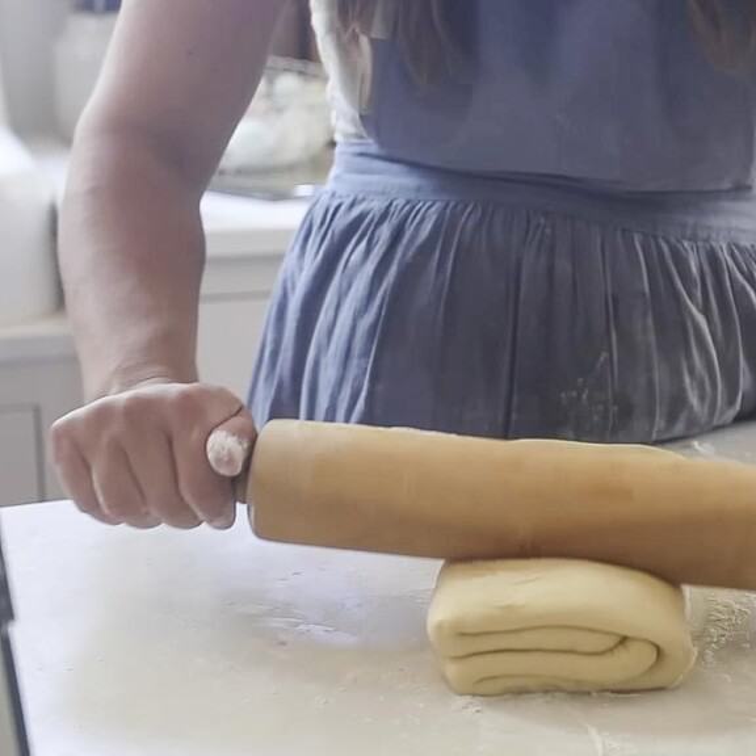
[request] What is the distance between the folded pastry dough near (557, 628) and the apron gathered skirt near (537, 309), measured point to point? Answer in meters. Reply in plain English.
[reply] Just about 0.30 m.
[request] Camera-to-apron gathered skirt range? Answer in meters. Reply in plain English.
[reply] It's roughly 1.56 m from the lens.
